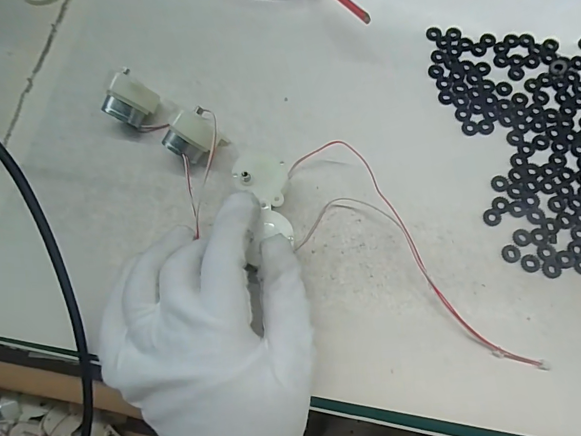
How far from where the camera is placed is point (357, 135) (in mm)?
254

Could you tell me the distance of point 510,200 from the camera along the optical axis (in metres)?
0.228

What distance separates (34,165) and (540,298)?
32.9cm

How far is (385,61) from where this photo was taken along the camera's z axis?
0.275 meters

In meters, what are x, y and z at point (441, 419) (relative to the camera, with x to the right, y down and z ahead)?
(0.082, 0.109, 0.191)

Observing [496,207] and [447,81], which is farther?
[447,81]

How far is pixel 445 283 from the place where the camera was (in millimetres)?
214

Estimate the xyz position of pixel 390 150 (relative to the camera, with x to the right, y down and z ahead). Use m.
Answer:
(0.067, -0.044, 0.248)

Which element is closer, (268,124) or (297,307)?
(297,307)

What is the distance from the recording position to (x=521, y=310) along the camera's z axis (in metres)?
0.204

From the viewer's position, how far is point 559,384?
0.615 feet

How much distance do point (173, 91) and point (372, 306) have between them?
0.198 m

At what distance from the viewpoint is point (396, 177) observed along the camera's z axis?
241 mm

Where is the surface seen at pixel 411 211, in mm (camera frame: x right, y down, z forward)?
(77, -3, 233)

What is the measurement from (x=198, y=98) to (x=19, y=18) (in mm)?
162

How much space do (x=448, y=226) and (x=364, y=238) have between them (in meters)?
0.052

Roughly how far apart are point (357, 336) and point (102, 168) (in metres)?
0.198

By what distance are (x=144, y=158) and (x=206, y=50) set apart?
0.095 meters

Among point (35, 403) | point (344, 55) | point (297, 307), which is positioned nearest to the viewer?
point (297, 307)

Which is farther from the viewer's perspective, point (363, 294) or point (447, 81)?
point (447, 81)

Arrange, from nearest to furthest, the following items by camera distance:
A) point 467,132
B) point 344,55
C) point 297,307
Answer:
1. point 297,307
2. point 467,132
3. point 344,55

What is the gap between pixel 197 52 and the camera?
0.293 metres

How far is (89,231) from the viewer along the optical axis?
0.246 m
